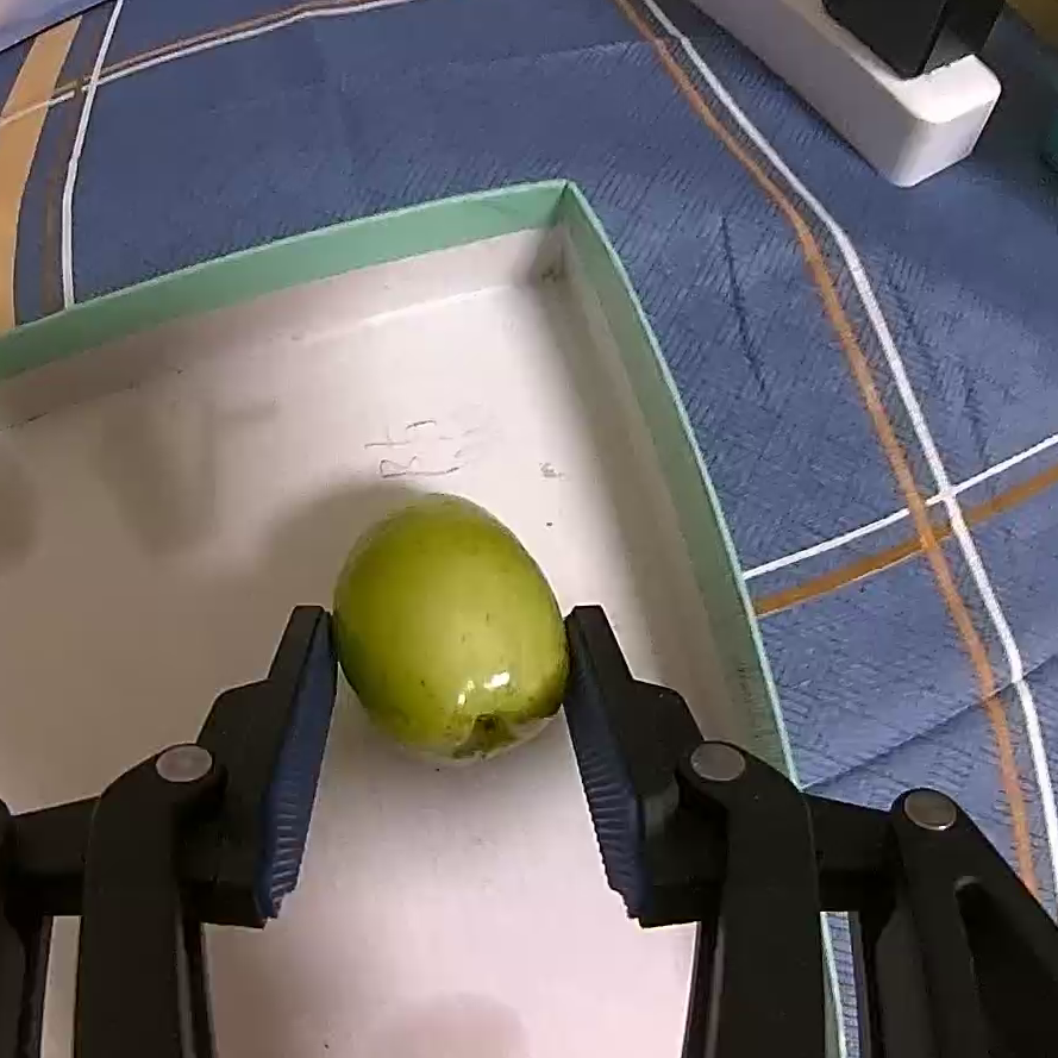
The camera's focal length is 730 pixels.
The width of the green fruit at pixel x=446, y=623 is 3.4cm.
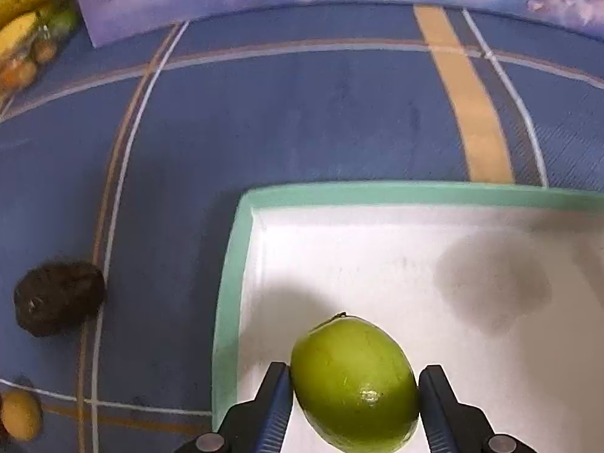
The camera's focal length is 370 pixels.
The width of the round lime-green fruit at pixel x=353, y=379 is 3.6cm.
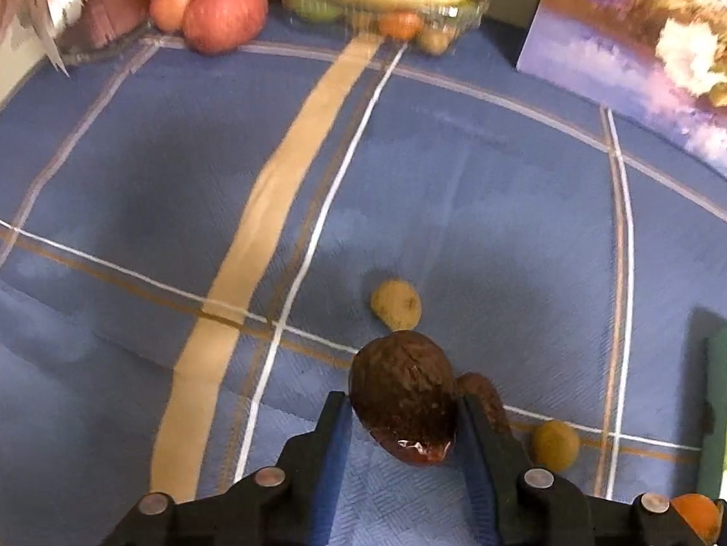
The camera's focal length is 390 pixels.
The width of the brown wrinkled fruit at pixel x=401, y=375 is 3.3cm.
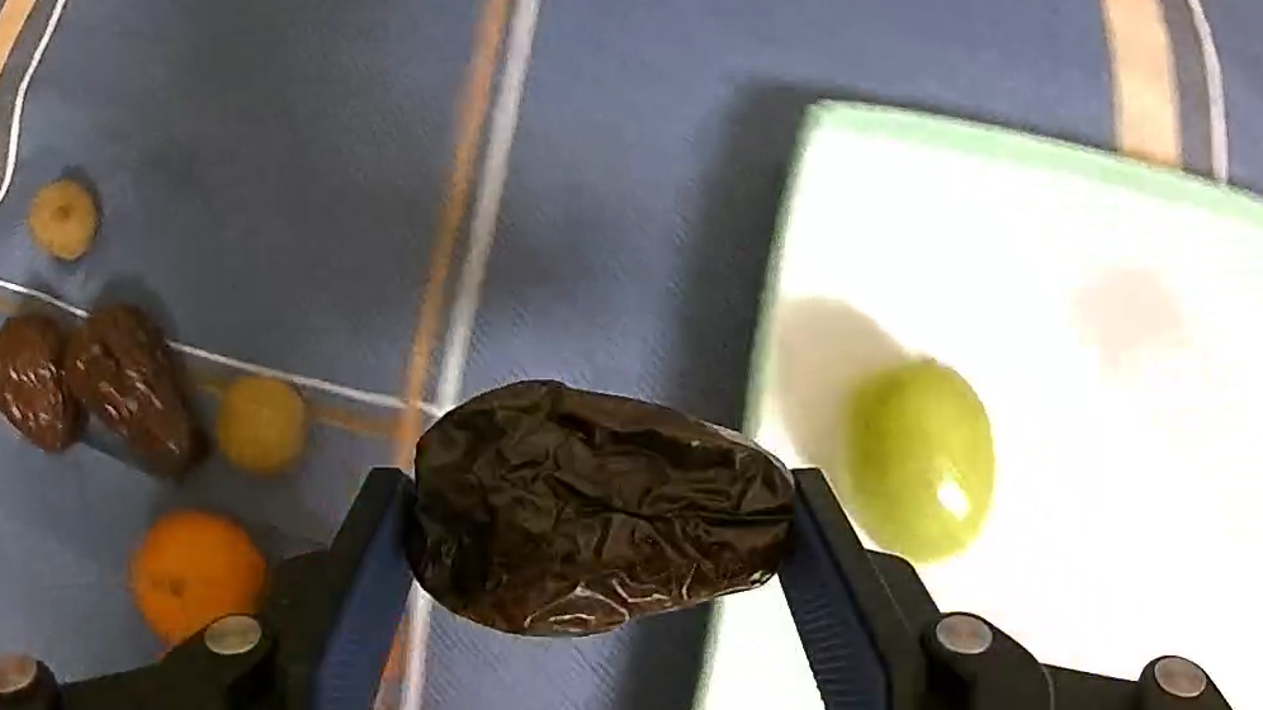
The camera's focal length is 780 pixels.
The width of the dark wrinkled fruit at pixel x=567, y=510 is 3.3cm.
